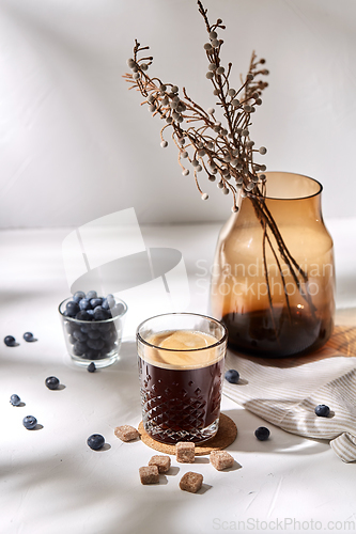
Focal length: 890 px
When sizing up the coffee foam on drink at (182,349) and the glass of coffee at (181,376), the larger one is the glass of coffee.
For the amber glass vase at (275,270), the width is 124 mm.
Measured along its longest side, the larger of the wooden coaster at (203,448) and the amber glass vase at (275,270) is the amber glass vase.
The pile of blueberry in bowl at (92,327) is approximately 62 mm in width.
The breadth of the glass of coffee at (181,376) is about 76 mm.
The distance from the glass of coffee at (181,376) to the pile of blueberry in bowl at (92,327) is 163 mm.
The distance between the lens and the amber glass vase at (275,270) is 913 mm.
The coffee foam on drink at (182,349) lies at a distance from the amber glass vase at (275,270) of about 163 mm.
